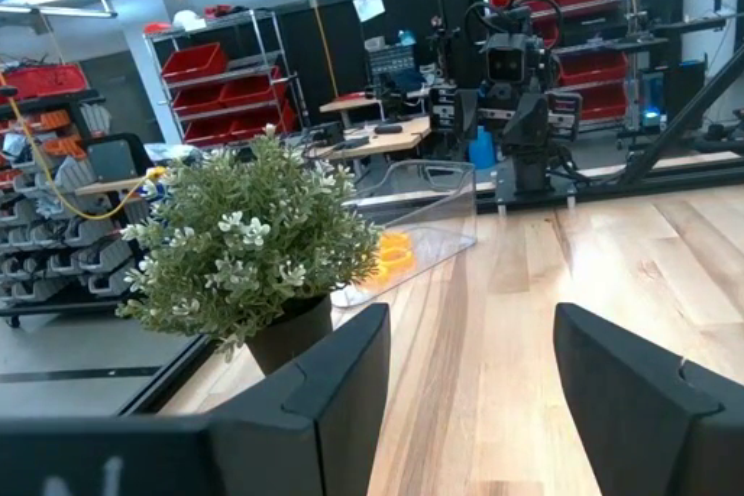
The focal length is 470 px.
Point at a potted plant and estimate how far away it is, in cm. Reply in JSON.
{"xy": [252, 236], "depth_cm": 31.2}
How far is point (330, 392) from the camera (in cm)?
6.6
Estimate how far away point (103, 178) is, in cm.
244.5
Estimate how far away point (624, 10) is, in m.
3.638
